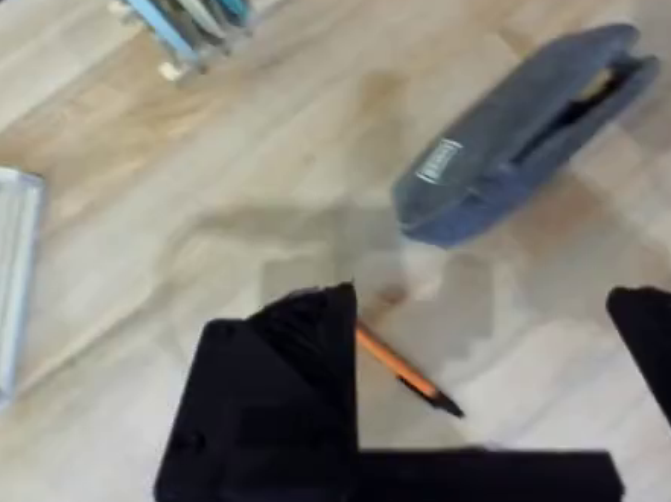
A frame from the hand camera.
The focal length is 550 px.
### would the bag be more than 0.16 meters across
True or false?
False.

### What would a ruler say the bag is, lengthwise?
I'd put the bag at 0.227 meters.

### Of the orange pen and the bag, which has the smaller depth?
Closer: the bag

